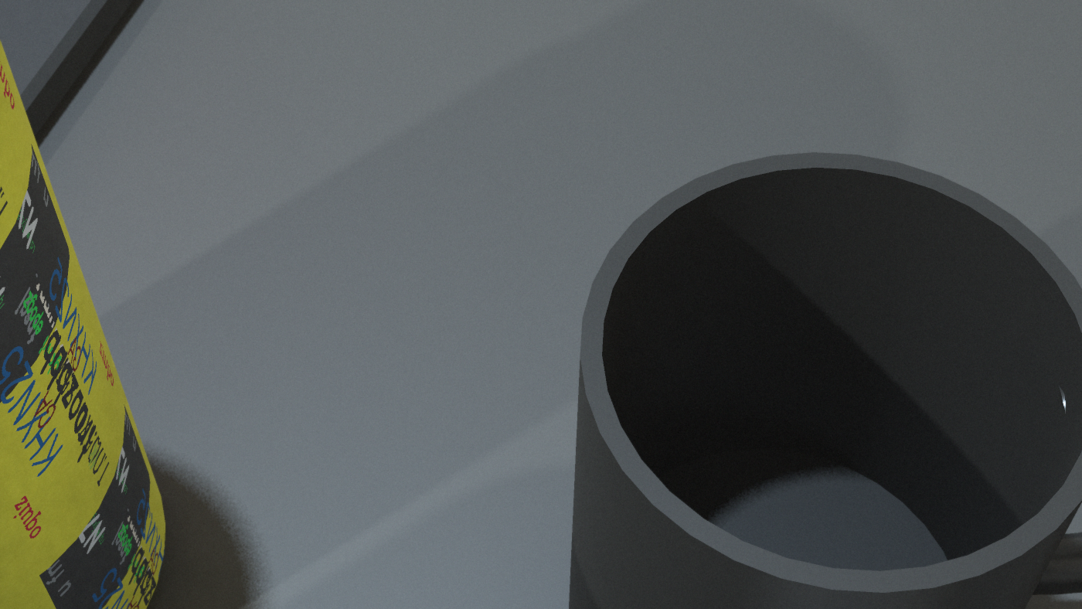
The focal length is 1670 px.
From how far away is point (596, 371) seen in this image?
0.227m

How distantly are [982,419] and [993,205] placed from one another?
4.2 centimetres

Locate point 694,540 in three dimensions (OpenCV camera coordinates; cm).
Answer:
(1.9, 3.0, 21.2)

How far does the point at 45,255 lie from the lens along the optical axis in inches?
8.83

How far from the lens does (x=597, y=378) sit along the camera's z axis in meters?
0.226

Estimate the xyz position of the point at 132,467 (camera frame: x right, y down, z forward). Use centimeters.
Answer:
(-6.7, 2.7, 27.3)

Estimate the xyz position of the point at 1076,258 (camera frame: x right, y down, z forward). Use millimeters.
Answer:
(110, -9, 345)

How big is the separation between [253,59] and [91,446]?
0.147 metres

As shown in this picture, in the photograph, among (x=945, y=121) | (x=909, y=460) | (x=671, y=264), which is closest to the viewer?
(x=671, y=264)

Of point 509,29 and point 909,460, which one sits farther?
point 509,29

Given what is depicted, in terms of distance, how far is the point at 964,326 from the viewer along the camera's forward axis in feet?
0.860

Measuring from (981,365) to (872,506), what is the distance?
0.167 feet

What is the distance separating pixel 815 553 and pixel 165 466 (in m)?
0.121

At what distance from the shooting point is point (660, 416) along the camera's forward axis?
11.43 inches

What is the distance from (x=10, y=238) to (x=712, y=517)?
14.3 cm

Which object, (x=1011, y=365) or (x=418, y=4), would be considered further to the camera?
(x=418, y=4)

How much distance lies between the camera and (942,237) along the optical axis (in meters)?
0.252

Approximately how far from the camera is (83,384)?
0.802 feet

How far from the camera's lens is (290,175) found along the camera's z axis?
35.7 centimetres

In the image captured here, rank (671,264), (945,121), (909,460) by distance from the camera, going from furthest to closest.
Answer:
(945,121), (909,460), (671,264)

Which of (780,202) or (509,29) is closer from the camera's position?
(780,202)

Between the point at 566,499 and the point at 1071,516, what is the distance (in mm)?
114

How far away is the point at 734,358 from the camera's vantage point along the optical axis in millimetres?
287
